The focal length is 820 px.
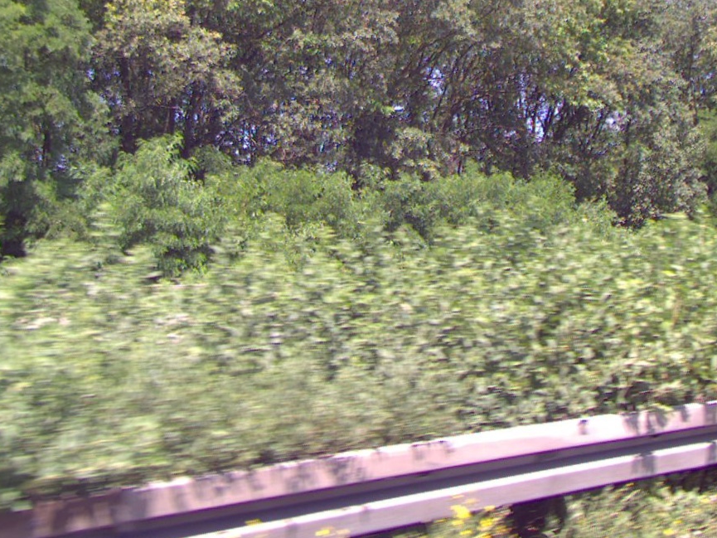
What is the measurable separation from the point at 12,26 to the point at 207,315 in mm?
23043

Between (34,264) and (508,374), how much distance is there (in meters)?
2.00

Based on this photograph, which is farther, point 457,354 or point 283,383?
point 457,354

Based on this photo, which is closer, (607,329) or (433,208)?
(607,329)

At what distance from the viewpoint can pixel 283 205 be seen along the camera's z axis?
30.7 metres

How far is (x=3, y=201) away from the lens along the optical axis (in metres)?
25.8

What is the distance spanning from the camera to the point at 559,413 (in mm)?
3547

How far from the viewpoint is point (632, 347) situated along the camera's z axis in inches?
138

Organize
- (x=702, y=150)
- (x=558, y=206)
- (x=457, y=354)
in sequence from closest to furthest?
(x=457, y=354), (x=558, y=206), (x=702, y=150)

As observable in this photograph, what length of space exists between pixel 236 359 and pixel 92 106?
2500 centimetres

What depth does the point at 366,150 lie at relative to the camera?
4005 centimetres

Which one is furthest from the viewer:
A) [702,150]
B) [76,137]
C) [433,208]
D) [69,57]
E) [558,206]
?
[702,150]

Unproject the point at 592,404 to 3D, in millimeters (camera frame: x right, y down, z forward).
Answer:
(1005, 563, 3653)

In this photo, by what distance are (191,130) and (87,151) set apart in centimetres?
652

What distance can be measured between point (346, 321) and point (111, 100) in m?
29.5

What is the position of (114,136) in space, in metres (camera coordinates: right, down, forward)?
(-9.50, -4.94, 30.96)

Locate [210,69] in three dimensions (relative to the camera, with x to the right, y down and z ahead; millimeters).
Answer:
(-6166, -8010, 33307)

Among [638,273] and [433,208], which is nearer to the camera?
[638,273]

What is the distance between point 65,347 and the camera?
2877 mm

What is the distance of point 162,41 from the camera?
28.5 meters

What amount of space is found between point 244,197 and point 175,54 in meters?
8.82

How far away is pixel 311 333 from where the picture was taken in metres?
3.98

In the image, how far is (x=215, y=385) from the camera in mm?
2656
